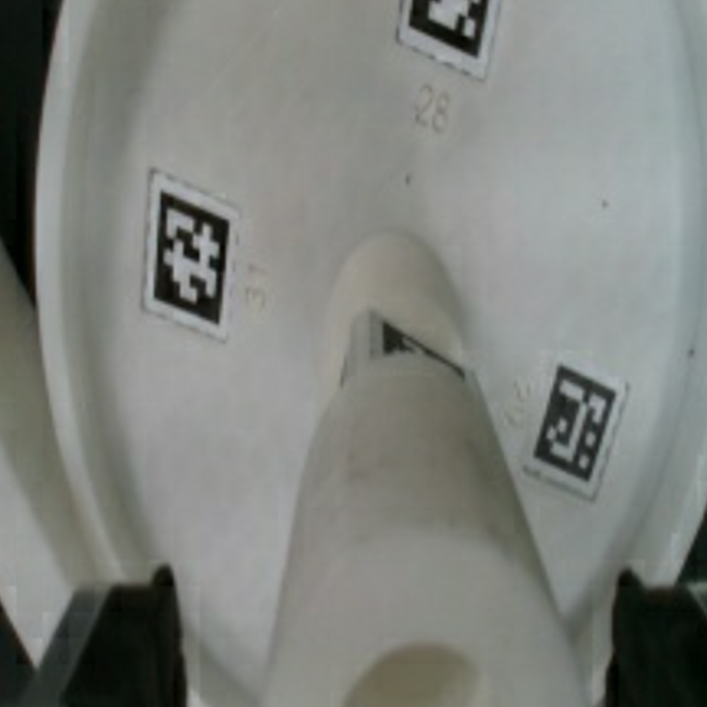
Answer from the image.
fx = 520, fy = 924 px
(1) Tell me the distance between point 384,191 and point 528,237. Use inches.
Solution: 1.7 in
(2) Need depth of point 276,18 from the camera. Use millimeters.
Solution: 138 mm
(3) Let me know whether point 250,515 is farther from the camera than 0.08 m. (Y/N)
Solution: Y
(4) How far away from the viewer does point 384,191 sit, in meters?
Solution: 0.148 m
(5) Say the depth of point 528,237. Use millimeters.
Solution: 151 mm
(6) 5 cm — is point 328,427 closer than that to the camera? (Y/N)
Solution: N
